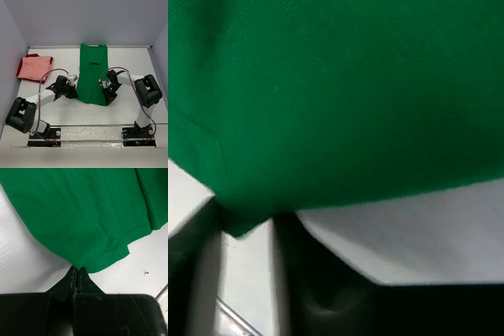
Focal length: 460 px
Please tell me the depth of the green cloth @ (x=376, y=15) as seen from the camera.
about 7.9 cm

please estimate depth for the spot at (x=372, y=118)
about 9.5 cm

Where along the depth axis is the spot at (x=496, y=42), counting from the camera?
about 7.4 cm

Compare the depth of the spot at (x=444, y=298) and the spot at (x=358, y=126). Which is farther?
the spot at (x=358, y=126)

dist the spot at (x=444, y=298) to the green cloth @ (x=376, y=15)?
about 5.6 cm

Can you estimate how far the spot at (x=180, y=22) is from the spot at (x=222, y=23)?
about 1.1 cm

